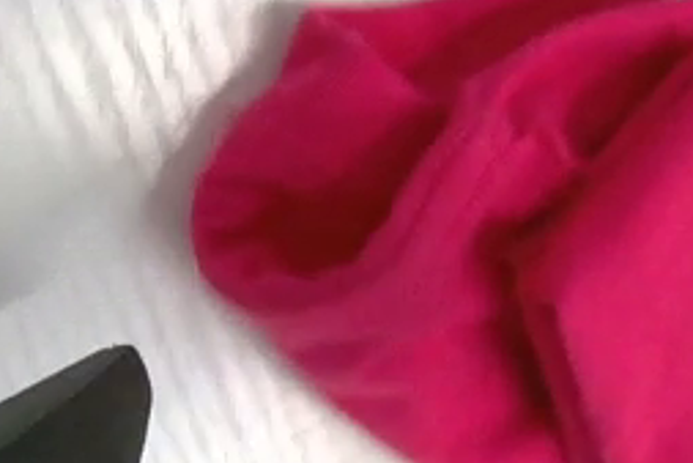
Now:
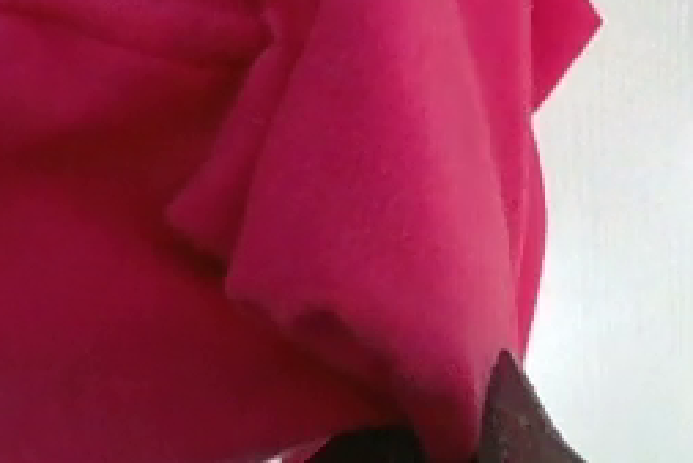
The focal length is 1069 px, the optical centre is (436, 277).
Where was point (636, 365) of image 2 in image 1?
out of view
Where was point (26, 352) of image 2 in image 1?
out of view
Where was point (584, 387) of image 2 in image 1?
out of view
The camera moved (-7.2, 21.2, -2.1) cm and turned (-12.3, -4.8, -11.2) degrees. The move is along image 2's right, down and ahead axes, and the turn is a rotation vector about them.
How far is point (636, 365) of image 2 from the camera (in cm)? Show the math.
In image 1: out of view, so can't triangulate
Depth ≈ 40.2 cm
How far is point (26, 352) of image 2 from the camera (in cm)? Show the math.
In image 1: out of view, so can't triangulate
Depth ≈ 13.2 cm
